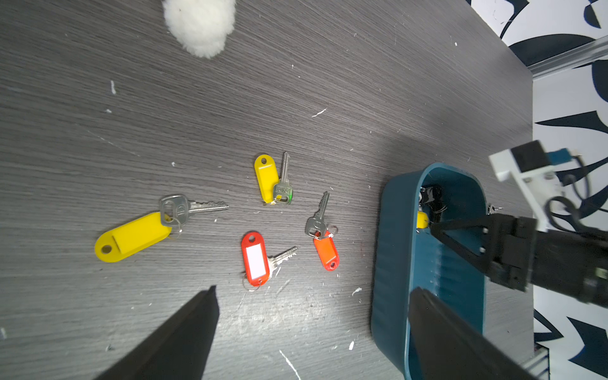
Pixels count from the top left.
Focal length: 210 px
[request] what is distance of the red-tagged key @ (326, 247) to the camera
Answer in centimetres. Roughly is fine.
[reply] It's about 25 cm away.
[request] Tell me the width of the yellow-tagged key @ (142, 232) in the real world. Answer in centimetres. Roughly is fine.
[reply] That'd be about 2 cm.
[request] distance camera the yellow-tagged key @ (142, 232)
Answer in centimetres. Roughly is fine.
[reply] The depth is 17 cm.
